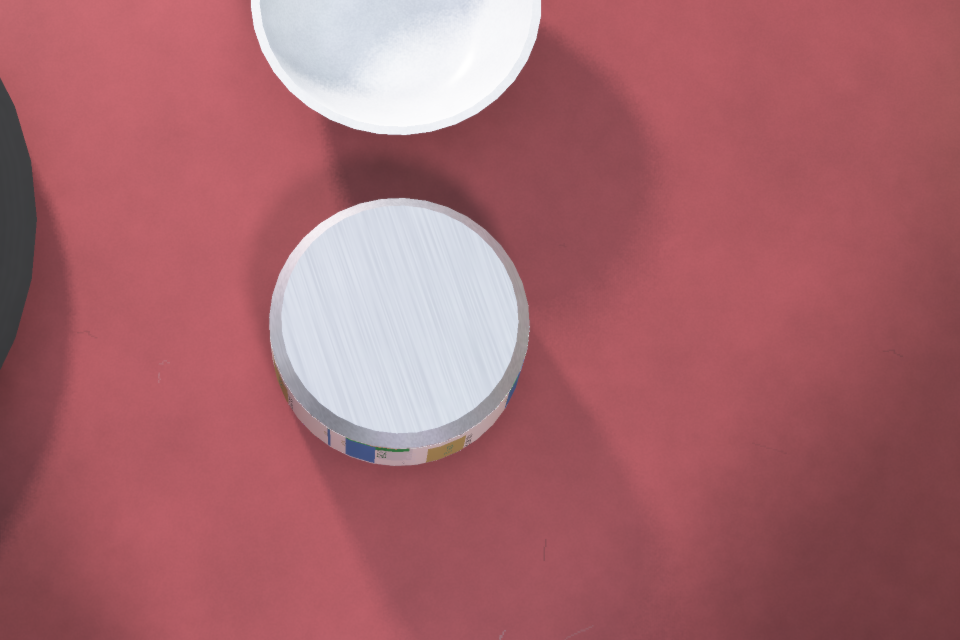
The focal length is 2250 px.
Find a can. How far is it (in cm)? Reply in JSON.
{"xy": [398, 331], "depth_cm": 73.0}
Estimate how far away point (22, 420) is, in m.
0.750
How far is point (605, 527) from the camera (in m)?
0.751
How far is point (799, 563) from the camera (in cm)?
75.2
